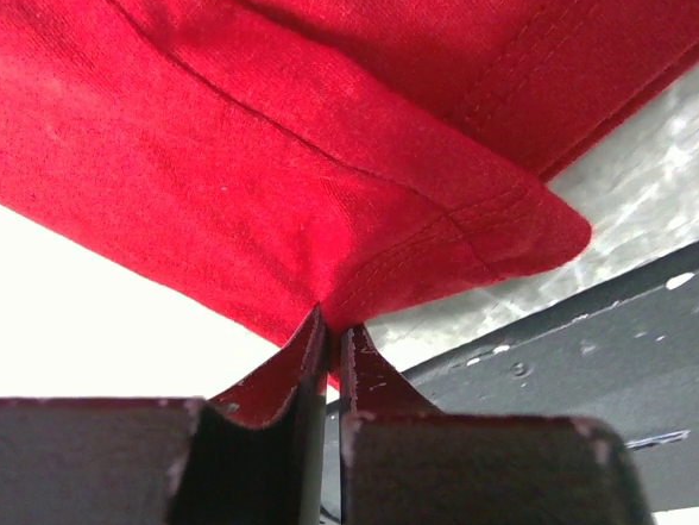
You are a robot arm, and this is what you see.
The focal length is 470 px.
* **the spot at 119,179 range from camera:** 12.4 cm
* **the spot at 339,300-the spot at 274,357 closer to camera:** the spot at 274,357
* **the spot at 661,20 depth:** 7.8 cm
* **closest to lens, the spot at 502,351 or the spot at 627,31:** the spot at 627,31
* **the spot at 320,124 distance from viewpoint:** 10.4 cm
